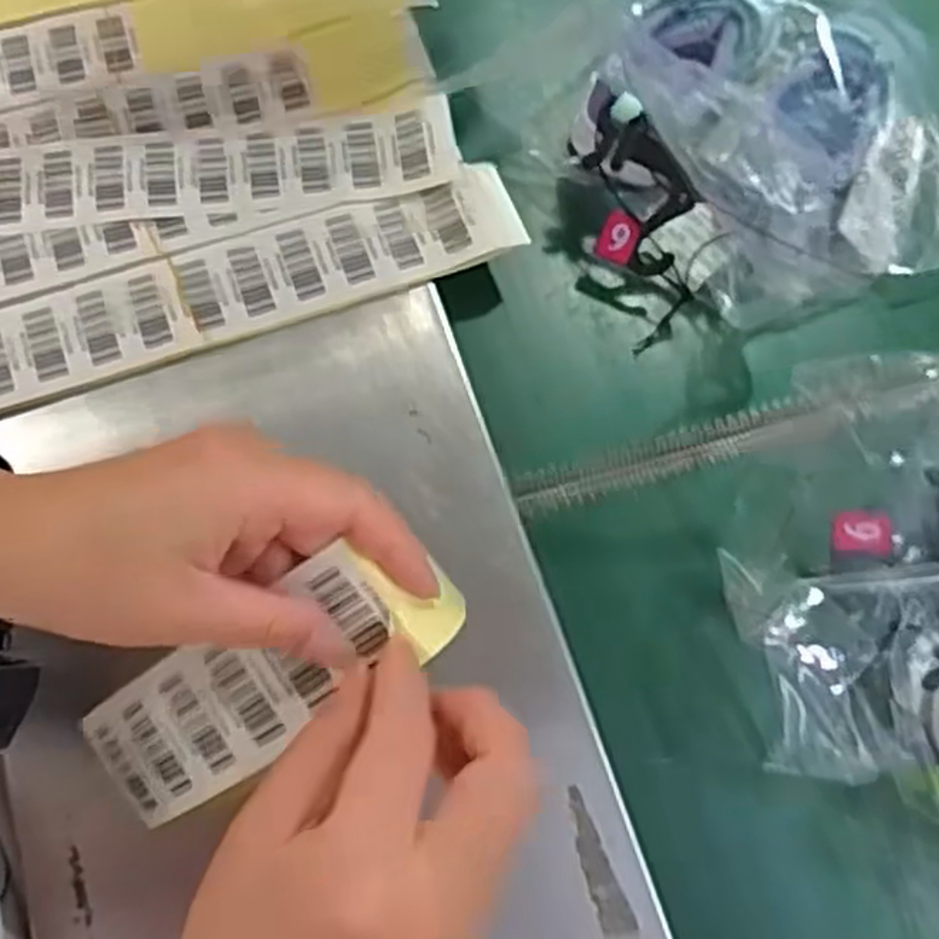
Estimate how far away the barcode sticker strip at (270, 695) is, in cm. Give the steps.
Endpoints: (110, 780), (437, 562)
Actual size ≈ 14.1 cm
Size in the image = sqrt((437 - 110)^2 + (780 - 562)^2) = 393 px
Focal length ≈ 950 px
Depth = focal length * actual size / size in the image = 950 * 14.1 / 393 = 34.1 cm
